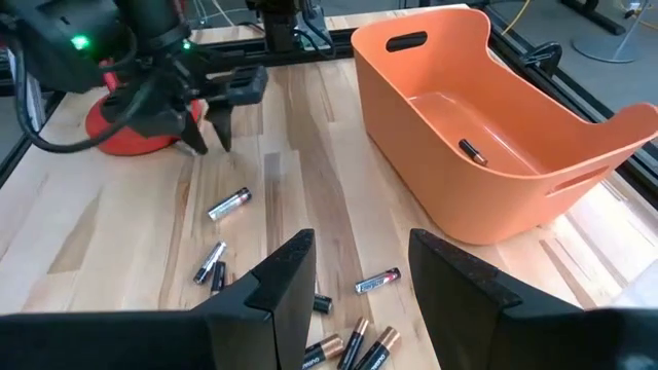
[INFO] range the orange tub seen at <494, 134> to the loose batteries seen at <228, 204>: 13.0 inches
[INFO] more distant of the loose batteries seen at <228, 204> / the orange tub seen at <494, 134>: The orange tub
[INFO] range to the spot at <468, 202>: 10.6 inches
